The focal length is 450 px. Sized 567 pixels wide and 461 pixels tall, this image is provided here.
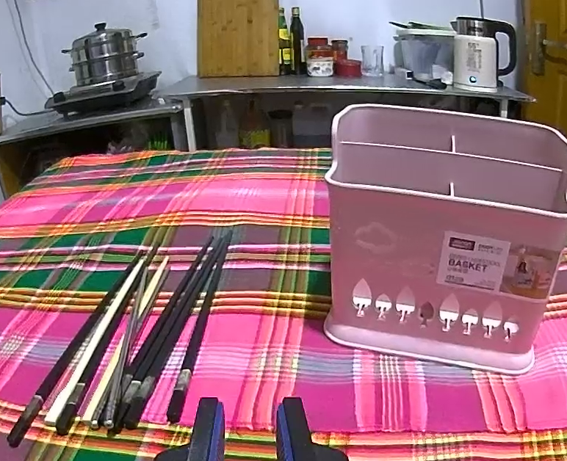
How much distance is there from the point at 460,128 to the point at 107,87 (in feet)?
4.314

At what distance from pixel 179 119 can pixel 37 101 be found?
758mm

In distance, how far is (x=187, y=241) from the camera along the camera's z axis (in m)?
0.435

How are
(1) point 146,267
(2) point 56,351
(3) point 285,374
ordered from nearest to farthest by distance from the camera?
1. (3) point 285,374
2. (2) point 56,351
3. (1) point 146,267

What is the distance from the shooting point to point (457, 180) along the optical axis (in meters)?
0.268

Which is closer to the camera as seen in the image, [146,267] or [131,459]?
[131,459]

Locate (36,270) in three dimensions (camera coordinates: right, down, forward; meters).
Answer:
(-0.246, 0.034, 0.404)

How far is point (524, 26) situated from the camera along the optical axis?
1283 millimetres

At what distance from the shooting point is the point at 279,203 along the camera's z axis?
1.636 ft

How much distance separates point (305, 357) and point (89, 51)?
1.462 meters

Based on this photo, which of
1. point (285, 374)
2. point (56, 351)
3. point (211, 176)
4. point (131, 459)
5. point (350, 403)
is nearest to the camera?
point (131, 459)

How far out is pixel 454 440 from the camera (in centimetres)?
21.1

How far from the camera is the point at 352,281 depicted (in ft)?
0.908

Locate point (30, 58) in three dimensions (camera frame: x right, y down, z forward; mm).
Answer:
(-989, -739, 1537)

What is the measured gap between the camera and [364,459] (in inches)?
8.10

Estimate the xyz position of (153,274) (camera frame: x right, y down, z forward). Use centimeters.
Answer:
(-11.3, 3.7, 38.3)

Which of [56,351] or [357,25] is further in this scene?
[357,25]

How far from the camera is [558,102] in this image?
4.393 feet

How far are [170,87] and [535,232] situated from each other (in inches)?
57.48

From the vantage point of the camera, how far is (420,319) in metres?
0.269

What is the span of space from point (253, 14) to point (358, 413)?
1.619 m

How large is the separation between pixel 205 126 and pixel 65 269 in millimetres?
1249

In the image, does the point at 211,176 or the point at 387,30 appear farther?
the point at 387,30
